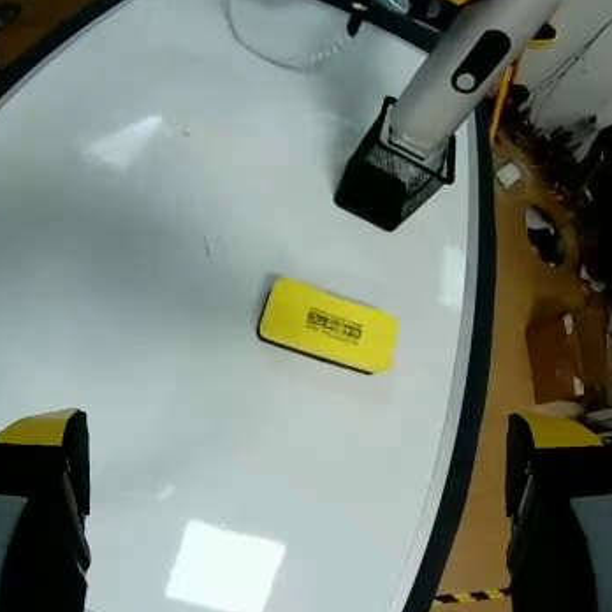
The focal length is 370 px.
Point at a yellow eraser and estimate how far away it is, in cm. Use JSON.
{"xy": [310, 320], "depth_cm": 28.2}
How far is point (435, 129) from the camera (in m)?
0.263
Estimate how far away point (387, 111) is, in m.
0.308
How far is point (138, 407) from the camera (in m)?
0.238
